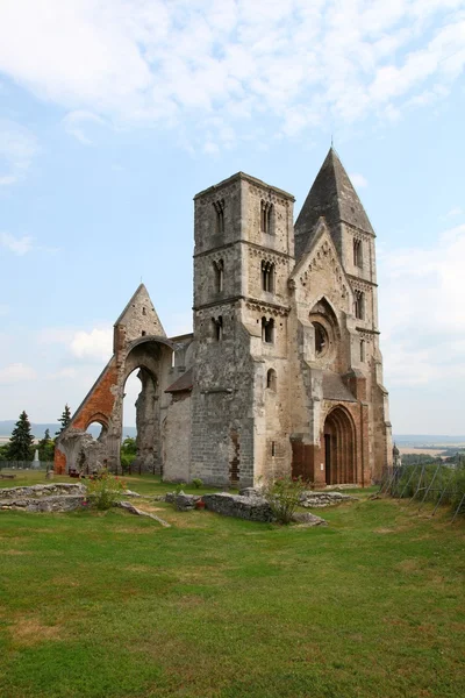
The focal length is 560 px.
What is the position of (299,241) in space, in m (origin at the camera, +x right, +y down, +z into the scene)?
(5.00, -8.04, 42.06)

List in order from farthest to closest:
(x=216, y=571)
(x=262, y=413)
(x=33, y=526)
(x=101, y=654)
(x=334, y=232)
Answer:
(x=334, y=232), (x=262, y=413), (x=33, y=526), (x=216, y=571), (x=101, y=654)

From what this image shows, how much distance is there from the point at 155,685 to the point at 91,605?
3.06m

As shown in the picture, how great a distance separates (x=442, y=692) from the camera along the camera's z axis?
250 inches

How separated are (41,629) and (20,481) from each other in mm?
21601

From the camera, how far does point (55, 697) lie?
614 centimetres

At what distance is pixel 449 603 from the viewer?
939 centimetres

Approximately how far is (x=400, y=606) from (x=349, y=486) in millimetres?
25632

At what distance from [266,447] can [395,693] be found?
2437cm

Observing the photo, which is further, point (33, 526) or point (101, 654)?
point (33, 526)

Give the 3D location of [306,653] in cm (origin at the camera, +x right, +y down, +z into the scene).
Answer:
(95, 393, 727)

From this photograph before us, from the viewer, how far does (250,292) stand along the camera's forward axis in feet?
104

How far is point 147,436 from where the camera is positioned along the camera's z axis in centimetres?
4531

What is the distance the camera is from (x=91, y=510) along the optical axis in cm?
1852

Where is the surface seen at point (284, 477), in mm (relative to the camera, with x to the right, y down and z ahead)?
(2846, 7068, 30953)

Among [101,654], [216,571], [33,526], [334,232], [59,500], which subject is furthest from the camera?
[334,232]

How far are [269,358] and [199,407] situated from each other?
5.02 meters

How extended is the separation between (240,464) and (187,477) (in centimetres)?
481

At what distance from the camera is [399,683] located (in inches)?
257

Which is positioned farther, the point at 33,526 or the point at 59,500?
the point at 59,500

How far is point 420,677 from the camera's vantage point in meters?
6.67

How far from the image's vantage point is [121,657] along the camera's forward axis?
23.2 ft

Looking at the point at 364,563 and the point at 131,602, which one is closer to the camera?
the point at 131,602
